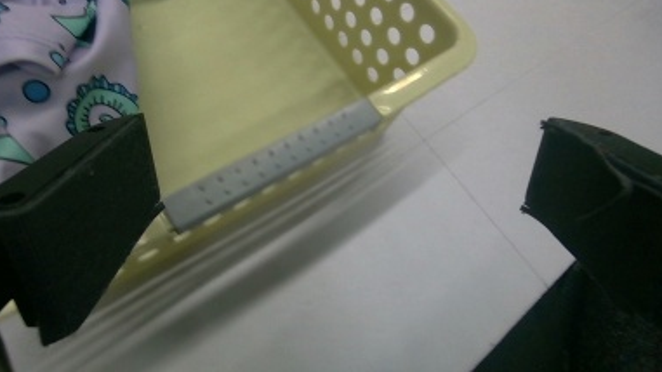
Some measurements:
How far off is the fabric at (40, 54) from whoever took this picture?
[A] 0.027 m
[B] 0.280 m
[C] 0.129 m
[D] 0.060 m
C

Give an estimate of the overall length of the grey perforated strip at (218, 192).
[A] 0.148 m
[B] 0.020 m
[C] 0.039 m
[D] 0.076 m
D

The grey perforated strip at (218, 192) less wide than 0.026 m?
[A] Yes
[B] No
A

